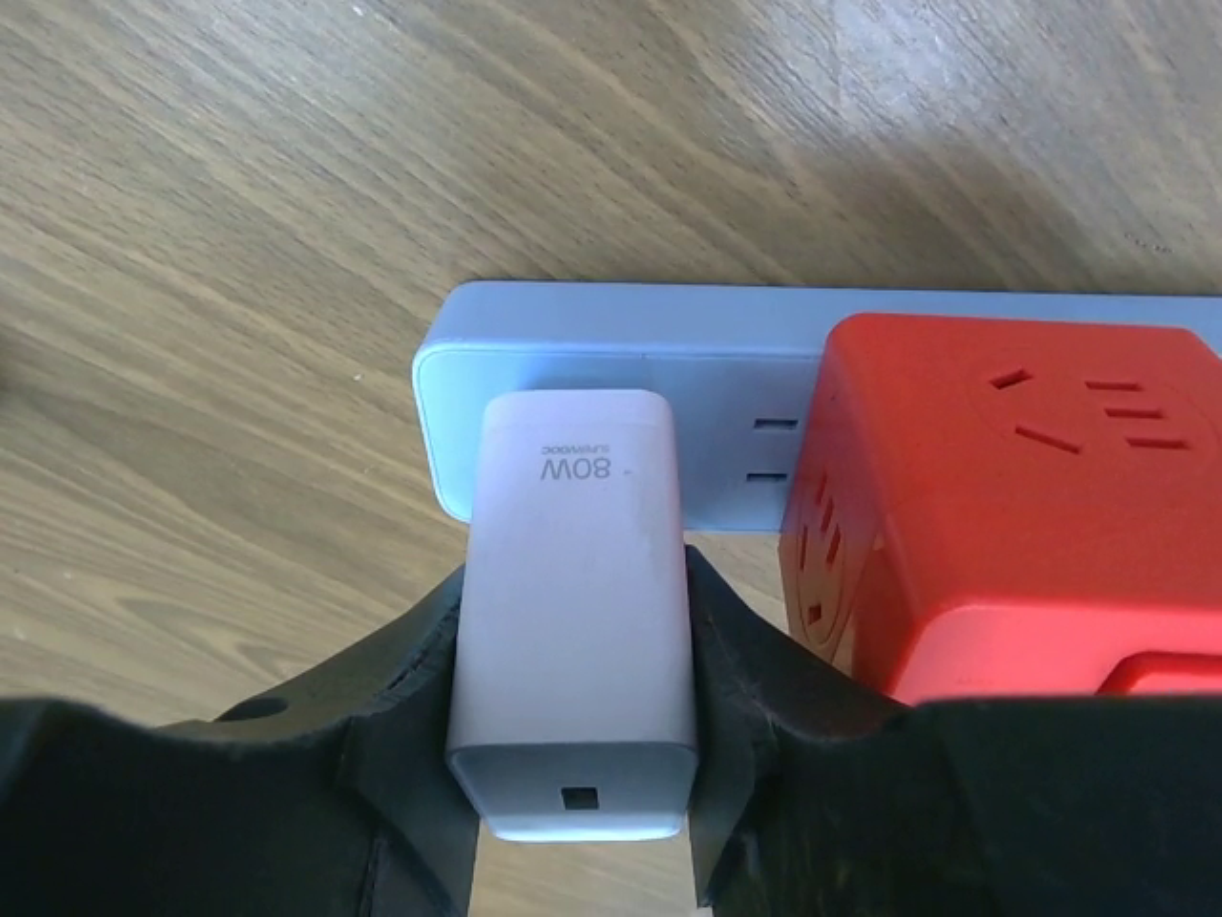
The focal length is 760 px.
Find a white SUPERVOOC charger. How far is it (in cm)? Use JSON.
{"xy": [575, 692], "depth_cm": 9.5}
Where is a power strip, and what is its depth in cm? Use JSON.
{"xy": [732, 354], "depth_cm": 12.7}
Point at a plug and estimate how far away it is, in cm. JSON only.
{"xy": [1003, 514], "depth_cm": 8.6}
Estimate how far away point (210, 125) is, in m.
0.130
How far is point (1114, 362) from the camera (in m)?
0.110
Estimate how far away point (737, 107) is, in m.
0.125
